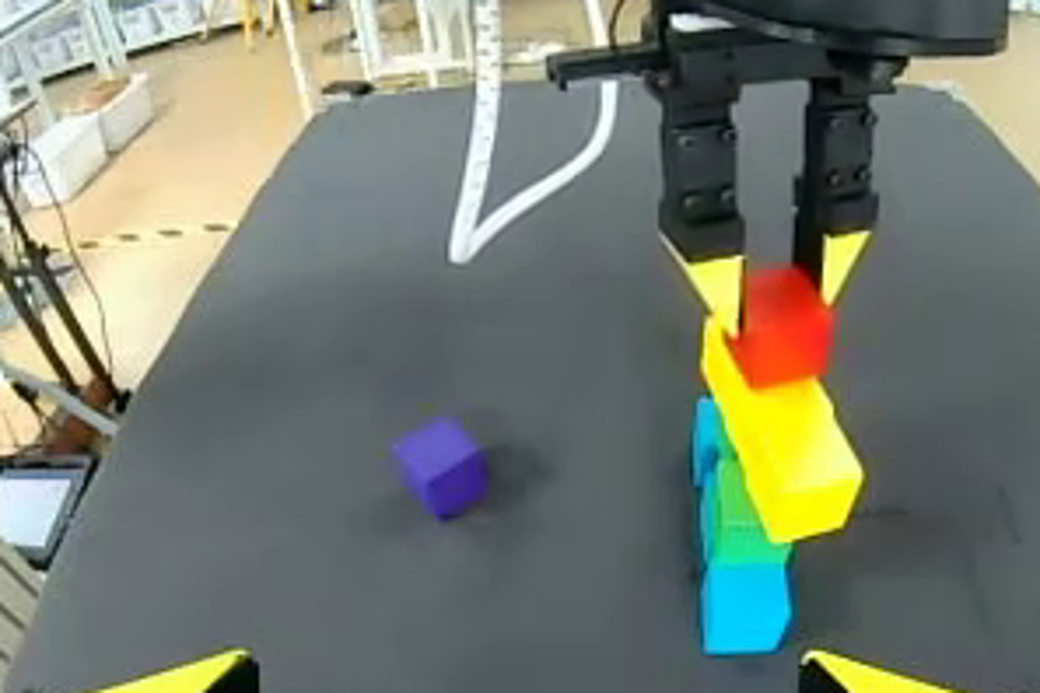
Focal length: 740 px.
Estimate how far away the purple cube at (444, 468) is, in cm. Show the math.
Physical size ≈ 4.4 cm
Endpoints: (410, 434), (477, 501)
Size in the image = √((477 − 410)² + (501 − 434)²) = 95 px
Depth = focal length × physical size / size in the image = 740 × 4.4 / 95 = 34.3 cm
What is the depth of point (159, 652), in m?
0.298
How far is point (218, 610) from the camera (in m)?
0.313
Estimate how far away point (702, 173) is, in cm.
21.7
